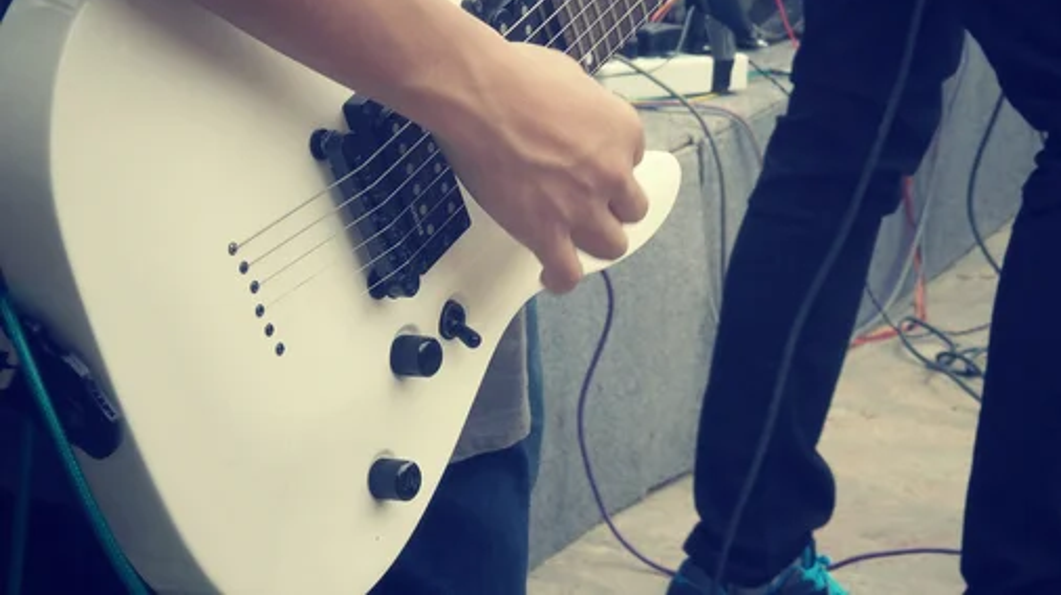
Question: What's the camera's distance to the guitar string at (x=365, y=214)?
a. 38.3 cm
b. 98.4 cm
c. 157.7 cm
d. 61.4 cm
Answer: b.

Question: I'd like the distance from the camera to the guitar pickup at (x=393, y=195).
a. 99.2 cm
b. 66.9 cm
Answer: a.

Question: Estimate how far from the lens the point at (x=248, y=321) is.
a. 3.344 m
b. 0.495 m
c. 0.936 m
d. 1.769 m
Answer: c.

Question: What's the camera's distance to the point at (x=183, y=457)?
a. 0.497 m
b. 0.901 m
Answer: b.

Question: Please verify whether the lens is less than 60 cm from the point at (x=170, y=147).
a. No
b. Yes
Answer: a.

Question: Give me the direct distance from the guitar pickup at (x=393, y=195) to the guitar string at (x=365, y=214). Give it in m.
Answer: 0.016 m

